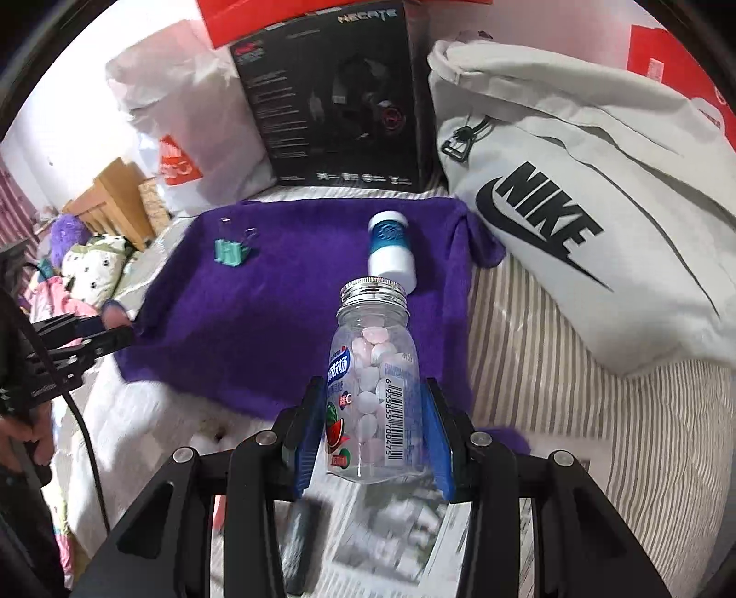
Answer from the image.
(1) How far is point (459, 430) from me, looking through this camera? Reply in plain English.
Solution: It's about 78 mm away.
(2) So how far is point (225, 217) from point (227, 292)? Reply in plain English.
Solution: Roughly 110 mm.
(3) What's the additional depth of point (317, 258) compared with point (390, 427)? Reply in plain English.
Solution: It's 187 mm deeper.
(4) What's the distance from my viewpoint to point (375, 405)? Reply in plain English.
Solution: Roughly 88 mm.
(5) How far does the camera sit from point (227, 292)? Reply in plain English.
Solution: Roughly 269 mm from the viewpoint.
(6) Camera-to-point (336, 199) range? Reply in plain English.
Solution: It's 270 mm away.
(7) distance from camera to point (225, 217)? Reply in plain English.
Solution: The depth is 305 mm.
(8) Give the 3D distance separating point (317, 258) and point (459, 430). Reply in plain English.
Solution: 230 mm
